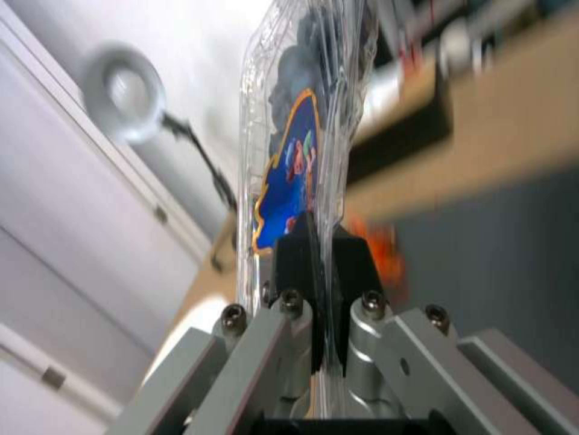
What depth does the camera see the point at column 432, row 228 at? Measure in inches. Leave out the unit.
17.7
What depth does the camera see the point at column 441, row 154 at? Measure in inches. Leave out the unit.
21.1
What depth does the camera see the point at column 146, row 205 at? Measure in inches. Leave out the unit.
37.5
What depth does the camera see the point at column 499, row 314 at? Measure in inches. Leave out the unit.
12.3
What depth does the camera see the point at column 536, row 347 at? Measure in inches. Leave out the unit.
10.9
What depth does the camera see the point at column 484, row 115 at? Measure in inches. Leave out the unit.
20.8
